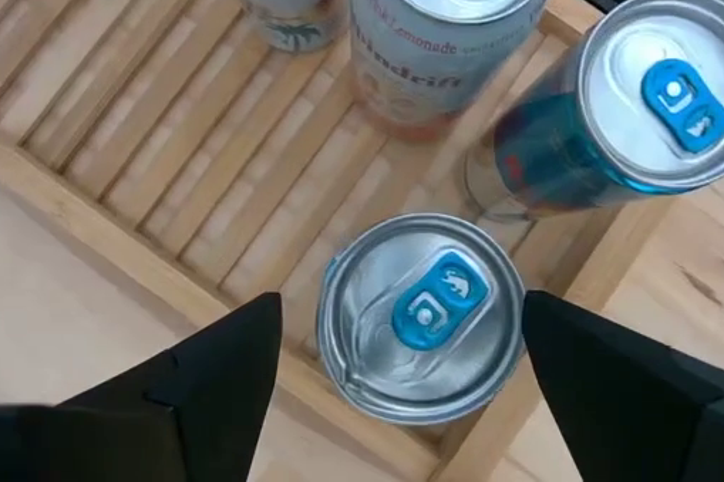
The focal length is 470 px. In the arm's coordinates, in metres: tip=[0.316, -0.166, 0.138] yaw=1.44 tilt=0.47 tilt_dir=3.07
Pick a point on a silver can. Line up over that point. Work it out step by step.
Silver can: pixel (424, 319)
Where the gripper would land: (409, 308)
Gap right in the picture ≈ 0.003 m
Gap up in the picture ≈ -0.003 m
Picture right, in the arm's axes = (cos(yaw), sin(yaw)) = (cos(1.44), sin(1.44)) = (0.130, 0.991)
Picture up, in the arm's axes = (-sin(yaw), cos(yaw)) = (-0.991, 0.130)
Move = gap right · picture right + gap up · picture up = 0.003 · (0.130, 0.991) + (-0.003) · (-0.991, 0.130) = (0.003, 0.003) m
Goal = tip + move = (0.316, -0.166) + (0.003, 0.003) = (0.319, -0.163) m
Distance to move = √(0.003² + 0.003²) = 0.004 m
Already lined up (within 0.02 m)? 0.004 < 0.02, so yes
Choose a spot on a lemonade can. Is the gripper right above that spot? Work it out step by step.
Lemonade can: pixel (447, 29)
Where the gripper would land: (409, 308)
Gap right in the picture ≈ 0.014 m
Gap up in the picture ≈ 0.079 m
Picture right, in the arm's axes = (cos(yaw), sin(yaw)) = (cos(1.44), sin(1.44)) = (0.130, 0.991)
Picture up, in the arm's axes = (-sin(yaw), cos(yaw)) = (-0.991, 0.130)
Move = gap right · picture right + gap up · picture up = 0.014 · (0.130, 0.991) + 0.079 · (-0.991, 0.130) = (-0.076, 0.024) m
Goal = tip + move = (0.316, -0.166) + (-0.076, 0.024) = (0.240, -0.142) m
Distance to move = √((-0.076)² + 0.024²) = 0.080 m
Lined up (within 0.02 m)? 0.080 ≥ 0.02, so no
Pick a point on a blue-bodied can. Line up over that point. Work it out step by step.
Blue-bodied can: pixel (653, 90)
Where the gripper would land: (409, 308)
Gap right in the picture ≈ 0.063 m
Gap up in the picture ≈ 0.055 m
Picture right, in the arm's axes = (cos(yaw), sin(yaw)) = (cos(1.44), sin(1.44)) = (0.130, 0.991)
Picture up, in the arm's axes = (-sin(yaw), cos(yaw)) = (-0.991, 0.130)
Move = gap right · picture right + gap up · picture up = 0.063 · (0.130, 0.991) + 0.055 · (-0.991, 0.130) = (-0.046, 0.070) m
Goal = tip + move = (0.316, -0.166) + (-0.046, 0.070) = (0.270, -0.096) m
Distance to move = √((-0.046)² + 0.070²) = 0.084 m
Already lined up (within 0.02 m)? 0.084 ≥ 0.02, so no
